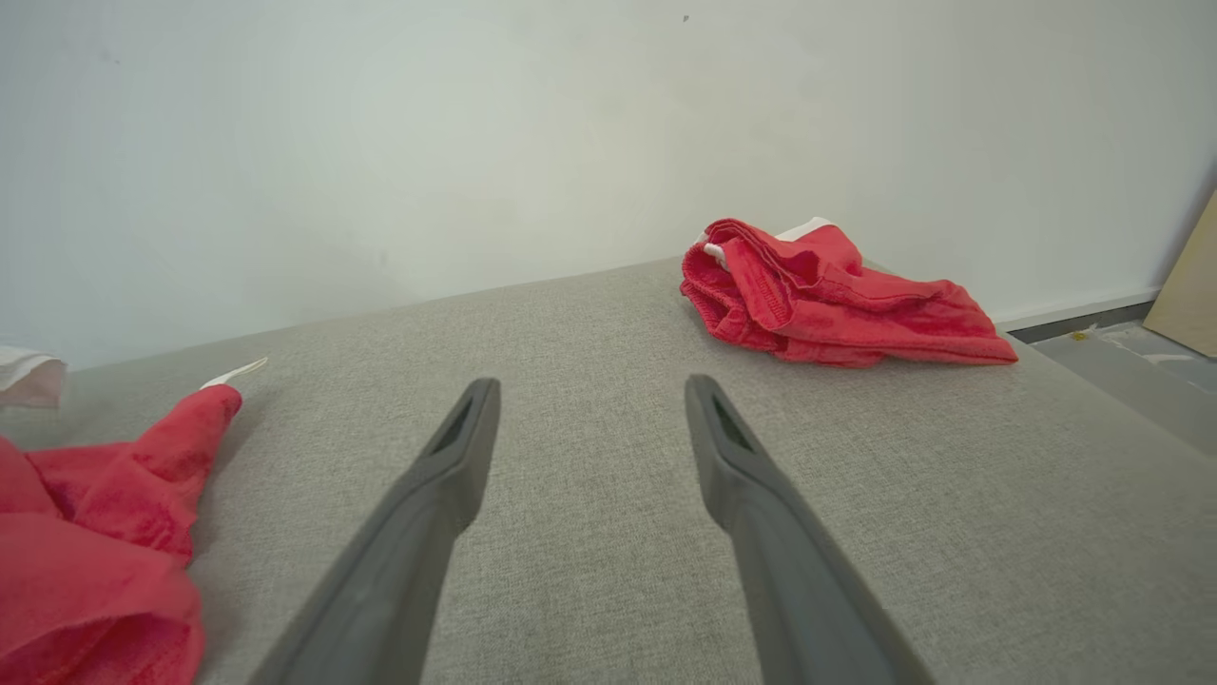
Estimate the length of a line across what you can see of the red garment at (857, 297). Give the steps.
Real size ≈ 17.8 cm
Edge pixels: (685, 280), (981, 310)
Size in the image = √((981 - 685)² + (310 - 280)²) = 298 px
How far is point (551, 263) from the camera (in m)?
0.586
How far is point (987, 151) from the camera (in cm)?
60.7
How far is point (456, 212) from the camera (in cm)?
53.7
